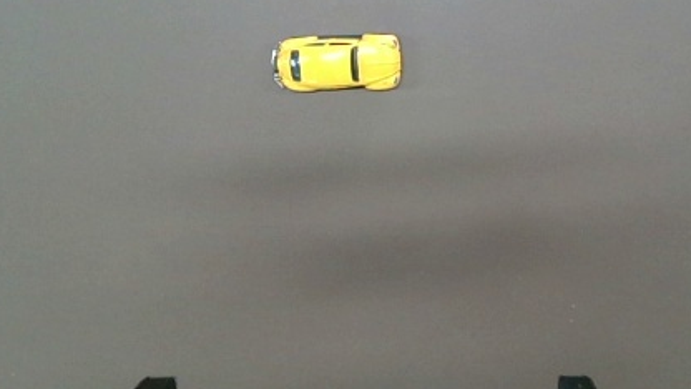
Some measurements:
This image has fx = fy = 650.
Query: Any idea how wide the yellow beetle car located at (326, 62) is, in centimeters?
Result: ~4.4cm.
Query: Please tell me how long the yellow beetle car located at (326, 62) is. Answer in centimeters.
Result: ~10.9cm.
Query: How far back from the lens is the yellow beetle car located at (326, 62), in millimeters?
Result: ~536mm.
